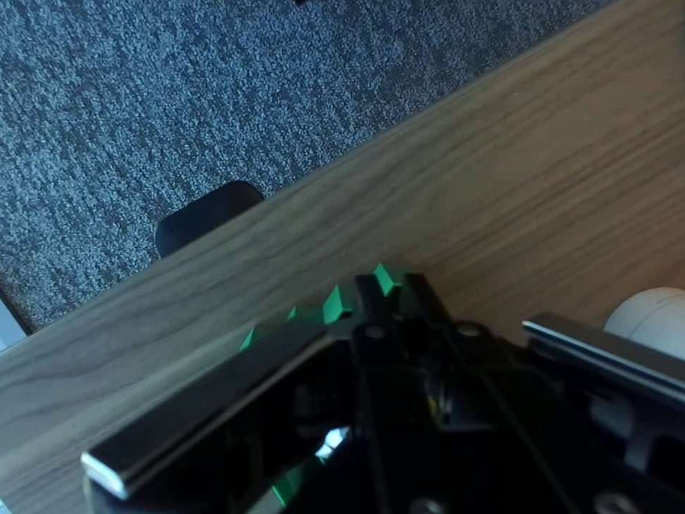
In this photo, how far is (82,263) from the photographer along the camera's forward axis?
98.1 centimetres

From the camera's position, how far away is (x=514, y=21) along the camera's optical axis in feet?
3.095

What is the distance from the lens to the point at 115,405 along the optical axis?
27.8cm

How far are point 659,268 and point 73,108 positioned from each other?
3.149 feet

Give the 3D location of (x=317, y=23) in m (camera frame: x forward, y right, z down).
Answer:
(0.924, -0.046, -0.413)

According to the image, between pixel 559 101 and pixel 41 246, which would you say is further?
pixel 41 246

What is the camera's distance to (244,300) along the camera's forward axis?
0.270 metres

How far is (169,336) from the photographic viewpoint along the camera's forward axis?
27.1 cm

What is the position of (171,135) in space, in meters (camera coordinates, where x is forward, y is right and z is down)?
(0.946, -0.316, -0.225)

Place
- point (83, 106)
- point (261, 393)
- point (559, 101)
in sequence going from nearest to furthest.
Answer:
point (261, 393) < point (559, 101) < point (83, 106)

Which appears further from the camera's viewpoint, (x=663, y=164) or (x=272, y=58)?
(x=272, y=58)

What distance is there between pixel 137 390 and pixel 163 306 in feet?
0.166

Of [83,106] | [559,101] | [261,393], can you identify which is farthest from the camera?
[83,106]

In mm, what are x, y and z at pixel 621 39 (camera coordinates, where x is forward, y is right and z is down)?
(255, 129, -101)

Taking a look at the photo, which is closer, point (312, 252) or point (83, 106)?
point (312, 252)

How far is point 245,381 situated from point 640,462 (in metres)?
0.080

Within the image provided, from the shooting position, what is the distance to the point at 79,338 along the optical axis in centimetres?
27.0

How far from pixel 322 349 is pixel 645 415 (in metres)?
0.065

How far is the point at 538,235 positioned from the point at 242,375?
0.205 metres

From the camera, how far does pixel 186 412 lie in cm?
9.6

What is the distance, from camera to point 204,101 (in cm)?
93.8

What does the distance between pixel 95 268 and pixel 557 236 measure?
0.925 meters

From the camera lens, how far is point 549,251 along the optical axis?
27.4 centimetres
